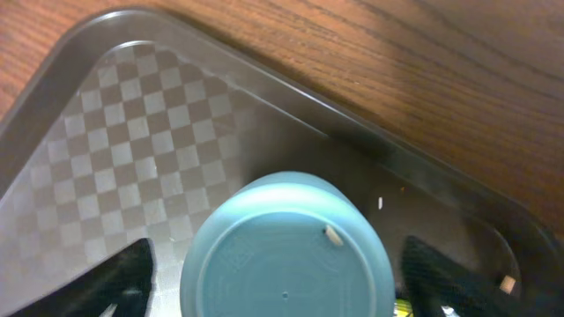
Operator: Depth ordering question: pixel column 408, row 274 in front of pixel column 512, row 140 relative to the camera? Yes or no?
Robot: yes
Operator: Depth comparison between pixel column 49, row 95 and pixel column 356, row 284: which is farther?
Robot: pixel column 49, row 95
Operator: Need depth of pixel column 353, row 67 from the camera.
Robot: about 16.7 cm
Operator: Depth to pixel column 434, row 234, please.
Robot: about 15.1 cm
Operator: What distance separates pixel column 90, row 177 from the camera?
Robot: about 16.5 cm
